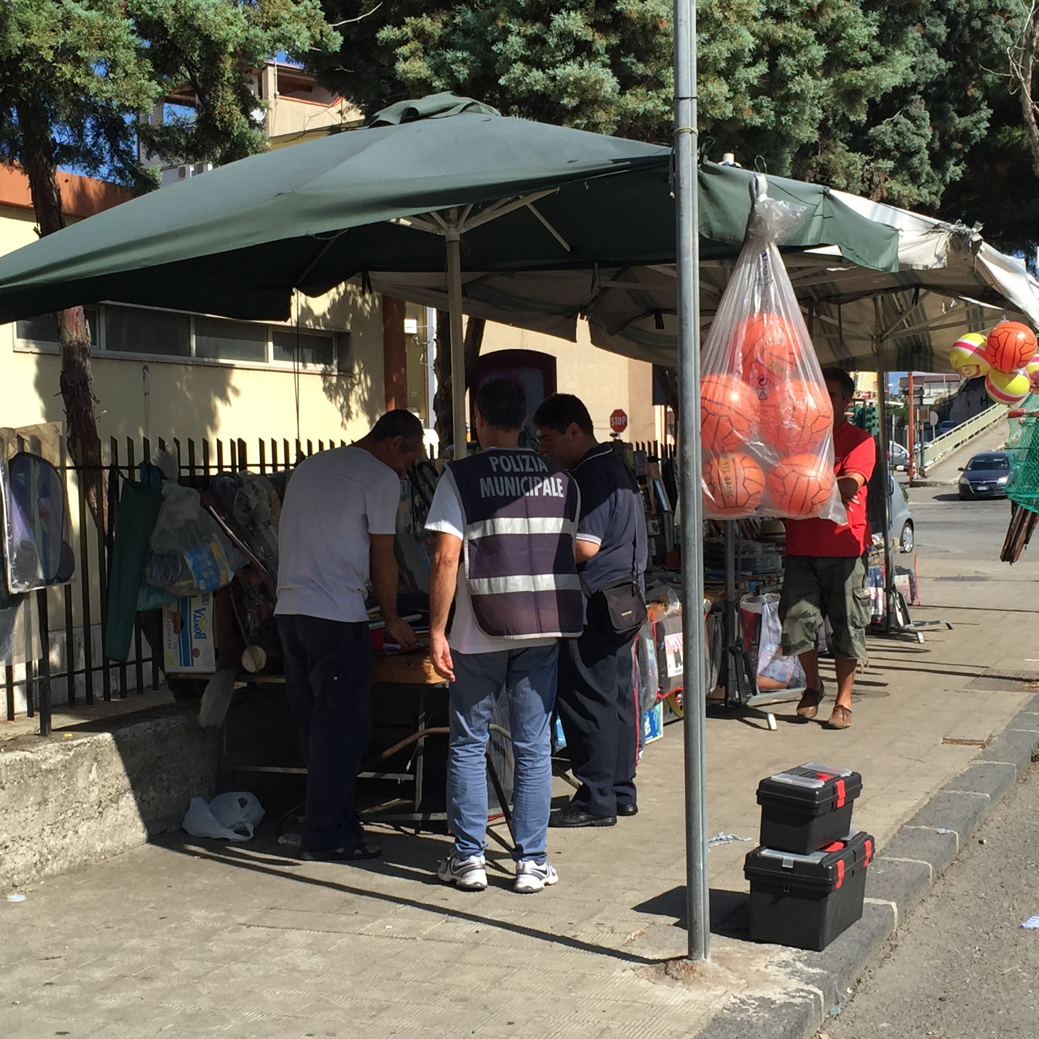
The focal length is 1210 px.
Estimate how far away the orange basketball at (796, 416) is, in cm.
491.8
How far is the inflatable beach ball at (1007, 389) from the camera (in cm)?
872.7
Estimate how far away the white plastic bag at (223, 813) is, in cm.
563.3
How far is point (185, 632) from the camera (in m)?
5.79
